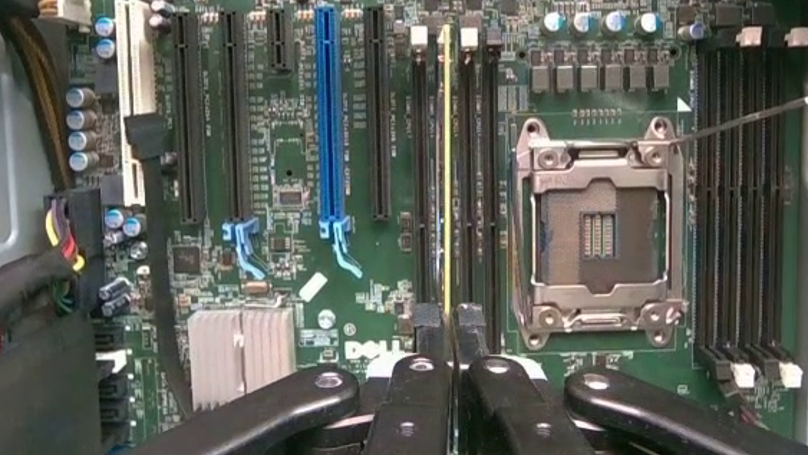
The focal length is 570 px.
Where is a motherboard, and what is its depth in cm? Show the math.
Position in the image: (429, 101)
Endpoints: (72, 158), (799, 149)
Apparent size = √((799 − 72)² + (158 − 149)²) = 727 px
Real size ≈ 31.9 cm
Distance = focal length × real size ÷ apparent size = 570 × 31.9 ÷ 727 = 25.0 cm
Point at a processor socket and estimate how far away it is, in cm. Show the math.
Position in the image: (597, 213)
Endpoints: (596, 140), (598, 330)
Apparent size = √((598 − 596)² + (330 − 140)²) = 190 px
Real size ≈ 8.4 cm
Distance = focal length × real size ÷ apparent size = 570 × 8.4 ÷ 190 = 25.2 cm
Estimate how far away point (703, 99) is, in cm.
24.5
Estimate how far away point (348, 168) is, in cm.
25.0
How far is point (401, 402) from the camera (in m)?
0.09
